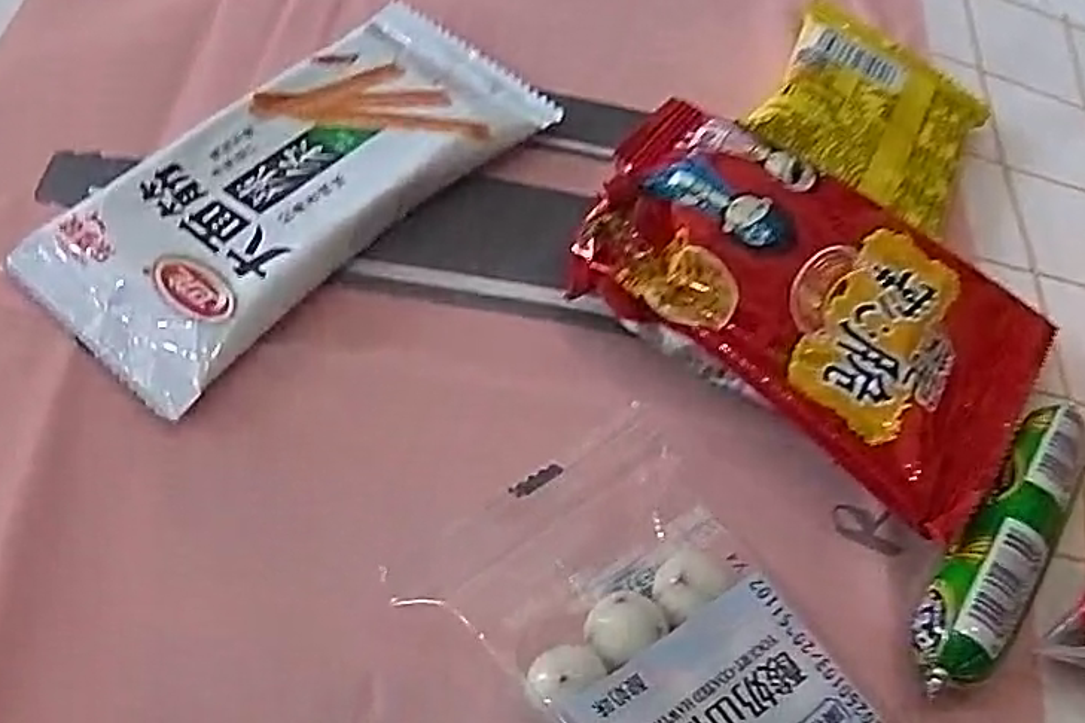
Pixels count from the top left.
Input: The yellow packet at (871, 110) — depth in m?
Output: 0.318 metres
Input: Need to know how long the red bag is before moving on. Answer in m.
Output: 0.119 metres
Input: Tell me the distance between the camera and the red bag. Answer in m.
Output: 0.258 metres
Input: Where along the depth axis is the white packet at (210, 238), counting from the camera in m?
Output: 0.251 metres
